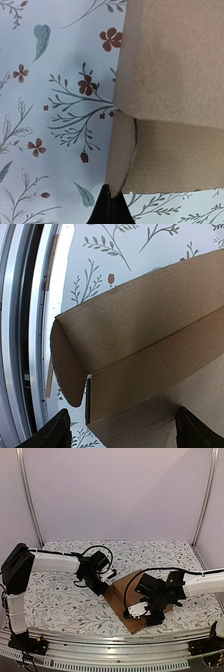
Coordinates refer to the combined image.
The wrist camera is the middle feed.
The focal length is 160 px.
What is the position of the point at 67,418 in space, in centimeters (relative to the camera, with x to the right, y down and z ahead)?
(-2.9, 5.3, 9.1)

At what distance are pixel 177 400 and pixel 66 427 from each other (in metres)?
0.072

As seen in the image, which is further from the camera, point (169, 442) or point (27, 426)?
point (27, 426)

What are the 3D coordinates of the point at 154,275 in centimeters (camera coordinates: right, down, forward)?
(3.5, -5.1, 12.3)

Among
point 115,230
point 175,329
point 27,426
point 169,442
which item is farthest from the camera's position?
point 27,426

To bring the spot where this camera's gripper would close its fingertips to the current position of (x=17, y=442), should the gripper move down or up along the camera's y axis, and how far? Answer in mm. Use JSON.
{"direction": "down", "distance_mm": 89}

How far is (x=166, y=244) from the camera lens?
0.120 meters

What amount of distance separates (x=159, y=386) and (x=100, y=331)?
0.064m

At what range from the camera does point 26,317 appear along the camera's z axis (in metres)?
0.144

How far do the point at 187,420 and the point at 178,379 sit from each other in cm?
2.6

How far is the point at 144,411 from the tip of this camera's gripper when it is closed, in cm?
1.5

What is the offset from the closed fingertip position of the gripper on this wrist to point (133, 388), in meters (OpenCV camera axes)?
(0.007, -0.018, 0.008)

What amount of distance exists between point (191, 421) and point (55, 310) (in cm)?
13.8

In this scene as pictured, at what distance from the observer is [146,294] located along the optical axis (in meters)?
0.125

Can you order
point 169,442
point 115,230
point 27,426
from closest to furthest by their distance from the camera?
point 169,442
point 115,230
point 27,426

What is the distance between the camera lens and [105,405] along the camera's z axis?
9.7 centimetres

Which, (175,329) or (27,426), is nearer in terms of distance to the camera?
(175,329)

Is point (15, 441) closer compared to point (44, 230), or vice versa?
point (44, 230)

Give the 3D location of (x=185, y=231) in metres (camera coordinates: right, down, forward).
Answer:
(0.069, -0.100, 0.118)

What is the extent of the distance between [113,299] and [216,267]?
0.110 m

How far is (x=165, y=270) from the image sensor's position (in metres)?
0.122

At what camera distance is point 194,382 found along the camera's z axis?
0.284 feet

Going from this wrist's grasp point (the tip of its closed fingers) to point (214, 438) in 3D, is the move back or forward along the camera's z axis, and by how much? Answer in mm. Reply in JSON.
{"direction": "back", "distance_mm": 42}

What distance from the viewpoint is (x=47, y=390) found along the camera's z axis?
161 mm

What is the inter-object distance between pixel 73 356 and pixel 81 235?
0.100 metres

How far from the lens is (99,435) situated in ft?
0.289

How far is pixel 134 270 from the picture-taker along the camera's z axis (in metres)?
0.124
